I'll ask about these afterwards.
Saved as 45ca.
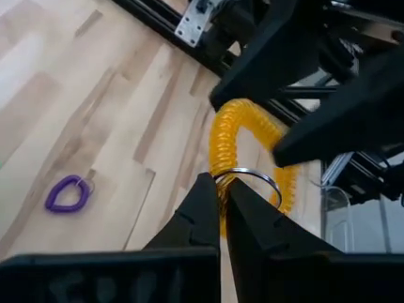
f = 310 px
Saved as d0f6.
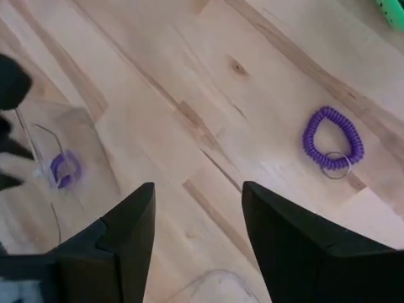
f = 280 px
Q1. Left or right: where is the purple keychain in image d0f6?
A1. right

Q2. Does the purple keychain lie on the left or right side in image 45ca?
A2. left

